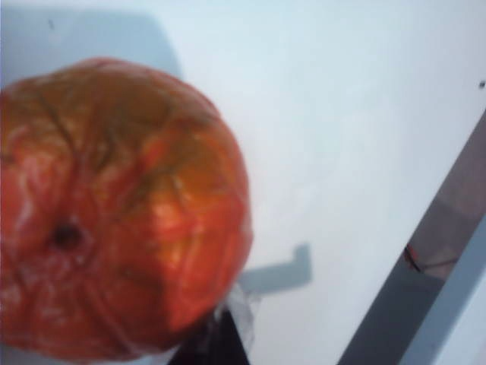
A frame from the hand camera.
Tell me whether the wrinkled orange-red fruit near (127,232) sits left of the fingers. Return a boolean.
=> true
